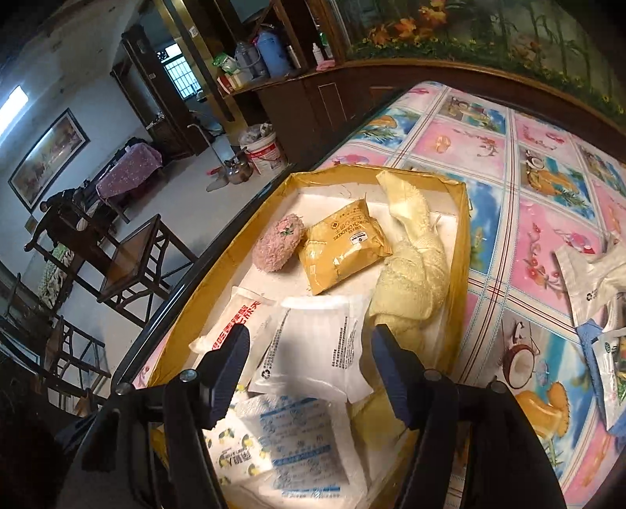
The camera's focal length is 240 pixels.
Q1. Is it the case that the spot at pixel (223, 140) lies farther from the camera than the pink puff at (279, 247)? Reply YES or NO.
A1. YES

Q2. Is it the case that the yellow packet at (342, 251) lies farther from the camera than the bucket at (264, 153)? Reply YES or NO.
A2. NO

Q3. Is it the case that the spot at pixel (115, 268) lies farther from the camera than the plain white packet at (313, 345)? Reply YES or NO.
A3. YES

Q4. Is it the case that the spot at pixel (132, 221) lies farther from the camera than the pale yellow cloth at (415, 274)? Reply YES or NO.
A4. YES

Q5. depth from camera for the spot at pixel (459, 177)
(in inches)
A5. approx. 9.0 in

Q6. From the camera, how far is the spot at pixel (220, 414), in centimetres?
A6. approx. 7.1 cm

